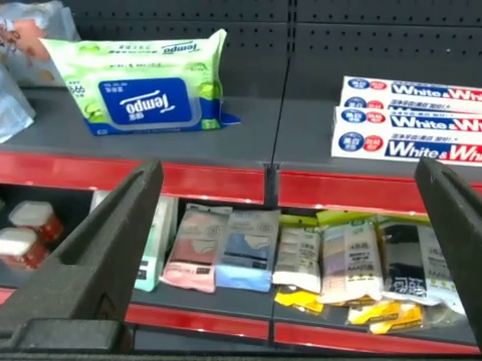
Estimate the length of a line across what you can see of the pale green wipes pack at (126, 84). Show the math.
True span ≈ 16.9 cm
Edges: (66, 88), (219, 79)
Apparent span = √((219 − 66)² + (88 − 79)²) = 153 px
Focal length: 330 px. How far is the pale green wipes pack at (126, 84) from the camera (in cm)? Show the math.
Distance from the camera = focal length × true span / apparent span = 330 × 16.9 / 153 = 36.5 cm
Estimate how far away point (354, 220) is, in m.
0.726
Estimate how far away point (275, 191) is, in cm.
36.0
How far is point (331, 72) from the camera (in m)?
0.512
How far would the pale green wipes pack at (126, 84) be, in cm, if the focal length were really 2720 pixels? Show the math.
Distance from the camera = focal length × true span / apparent span = 2720 × 16.9 / 153 = 300.4 cm
